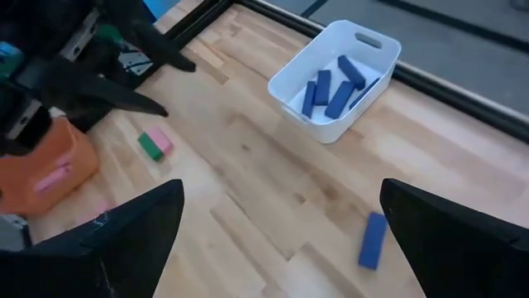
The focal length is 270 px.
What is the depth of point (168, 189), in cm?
9.3
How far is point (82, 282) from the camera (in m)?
0.05
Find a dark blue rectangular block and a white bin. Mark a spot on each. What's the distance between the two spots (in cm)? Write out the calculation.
Dark blue rectangular block: at (309, 94), depth ≈ 49.4 cm
White bin: at (372, 50), depth ≈ 47.1 cm
Gap across the image ≈ 13.1 cm
Depth gap = 49.4 - 47.1 = 2.3 cm
Straight-line distance = sqrt(gap across the image^2 + depth gap^2) = sqrt(13.1^2 + 2.3^2) = 13.3 cm
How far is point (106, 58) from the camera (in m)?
0.60
